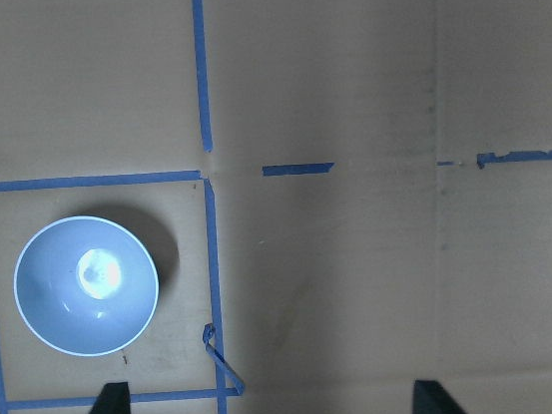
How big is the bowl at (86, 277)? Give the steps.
Actual span ≈ 13.6 cm
Edge pixels: (14, 286), (158, 286)
Span in the image = 158 − 14 = 144 px
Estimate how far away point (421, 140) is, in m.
0.473
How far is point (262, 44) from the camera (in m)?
0.458
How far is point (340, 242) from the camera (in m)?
0.486
